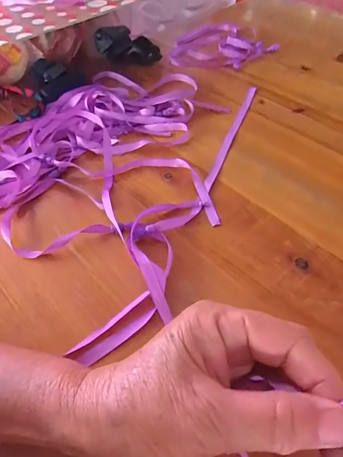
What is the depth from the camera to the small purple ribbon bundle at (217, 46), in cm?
56.5
